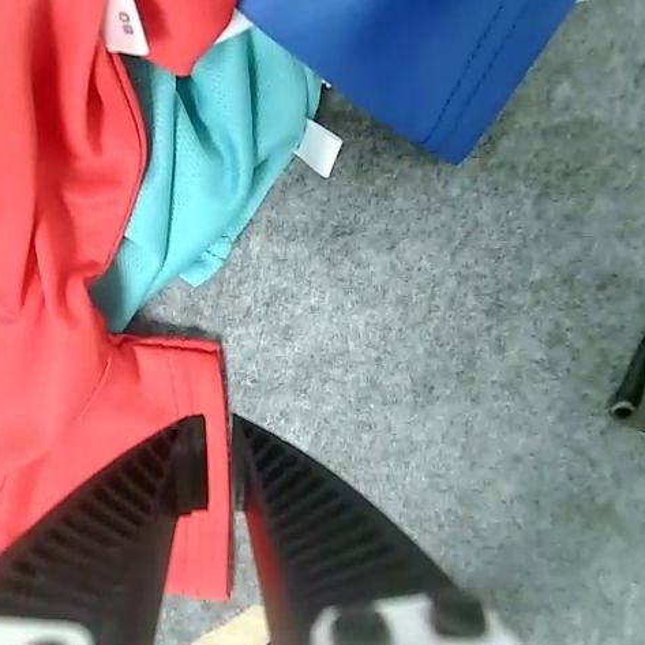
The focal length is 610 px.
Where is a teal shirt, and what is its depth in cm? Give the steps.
Pixel: (216, 152)
Opposite edges: (190, 285), (233, 28)
Span in the image = √((233 - 190)² + (285 - 28)²) = 261 px
True span ≈ 7.4 cm
Distance = focal length × true span / span in the image = 610 × 7.4 / 261 = 17.3 cm
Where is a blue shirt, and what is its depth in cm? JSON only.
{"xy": [422, 53], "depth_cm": 16.7}
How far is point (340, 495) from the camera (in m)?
0.104
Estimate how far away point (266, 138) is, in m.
0.172
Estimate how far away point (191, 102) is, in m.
0.168
